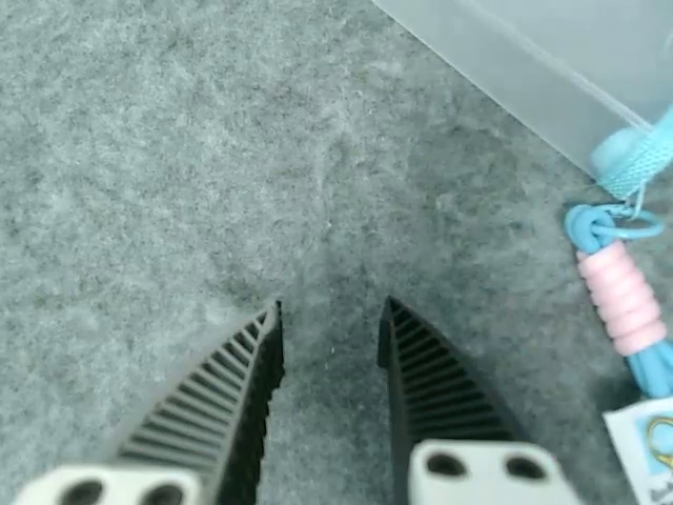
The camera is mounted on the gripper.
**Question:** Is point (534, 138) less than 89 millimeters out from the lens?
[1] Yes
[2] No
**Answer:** [2]

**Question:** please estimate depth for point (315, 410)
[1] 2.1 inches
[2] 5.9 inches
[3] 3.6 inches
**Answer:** [2]

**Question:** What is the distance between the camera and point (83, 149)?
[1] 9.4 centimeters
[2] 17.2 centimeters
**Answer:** [2]

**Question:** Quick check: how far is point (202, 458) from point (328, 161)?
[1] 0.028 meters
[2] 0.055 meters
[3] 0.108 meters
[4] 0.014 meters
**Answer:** [3]

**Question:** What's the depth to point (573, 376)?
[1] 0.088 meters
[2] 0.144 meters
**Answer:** [2]

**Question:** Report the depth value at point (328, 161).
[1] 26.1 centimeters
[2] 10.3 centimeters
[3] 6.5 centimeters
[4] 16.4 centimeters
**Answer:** [4]

